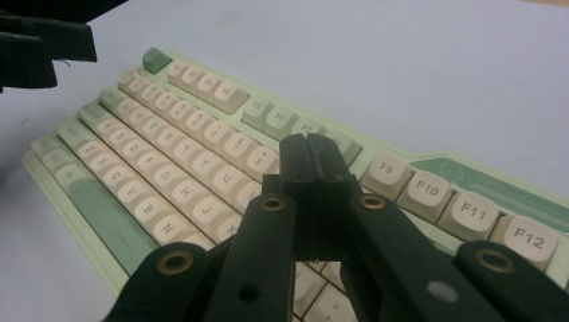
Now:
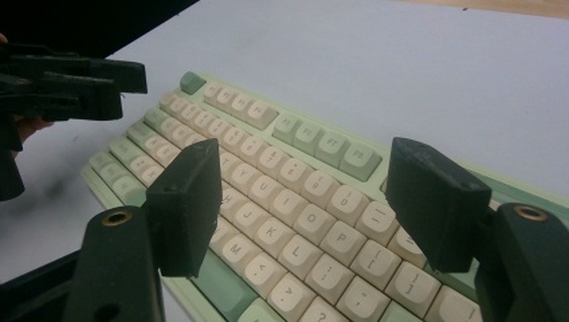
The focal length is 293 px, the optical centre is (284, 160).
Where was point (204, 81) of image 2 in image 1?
[170, 59]
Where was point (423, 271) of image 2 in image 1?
hidden
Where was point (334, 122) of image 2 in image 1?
[313, 109]
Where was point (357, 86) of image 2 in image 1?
[339, 70]
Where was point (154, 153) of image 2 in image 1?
[107, 138]
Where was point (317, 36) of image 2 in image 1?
[298, 17]
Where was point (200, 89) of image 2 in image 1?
[165, 68]
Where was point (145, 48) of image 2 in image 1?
[109, 24]
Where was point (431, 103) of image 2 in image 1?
[417, 91]
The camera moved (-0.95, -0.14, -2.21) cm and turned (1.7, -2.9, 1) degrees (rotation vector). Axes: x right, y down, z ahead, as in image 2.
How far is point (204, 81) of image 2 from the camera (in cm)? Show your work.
Same point in image 1: (170, 59)
Lens distortion: small
With the camera's turn undone = (170, 59) rotated by (-1.7, 2.9, -1) degrees = (186, 72)
Shift in x = 186 − 204 = -18 px
Pixels from centre = 186 − 284 = -98 px
Depth = (focal length × move right − pixels from centre × move ahead) / shift = (293 × (-0.95) − (-98) × (-2.21)) / (-18) = (-278.35 − 216.58) / (-18) = -494.93 / (-18) = 27.5 cm
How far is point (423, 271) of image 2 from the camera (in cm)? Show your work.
Same point in image 1: hidden, so can't triangulate
Estimated depth ≈ 12.8 cm
